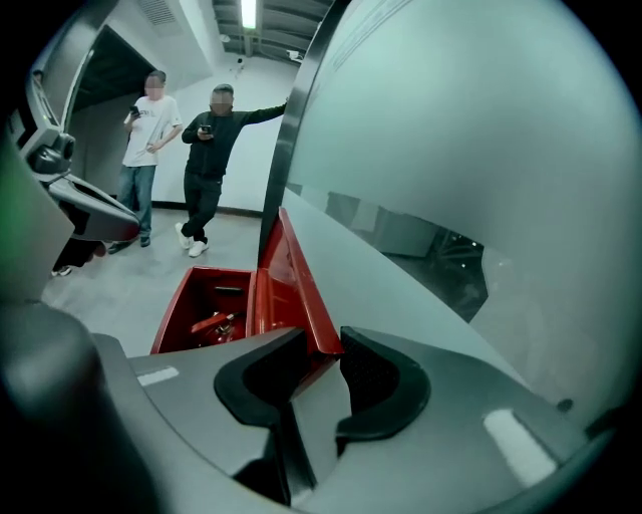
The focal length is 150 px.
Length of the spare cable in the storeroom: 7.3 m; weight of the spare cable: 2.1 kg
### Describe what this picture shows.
A wide-angle view past a gripper's dark jaws shows a red box with its lid raised, a large pale panel on the right, and two people standing in the background holding phones.

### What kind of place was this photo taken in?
An indoor room with white walls

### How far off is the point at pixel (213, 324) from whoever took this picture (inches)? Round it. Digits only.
12

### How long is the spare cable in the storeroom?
The spare cable in the storeroom is 7.3 m long.

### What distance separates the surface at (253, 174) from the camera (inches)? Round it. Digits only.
100

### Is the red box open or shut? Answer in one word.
Open

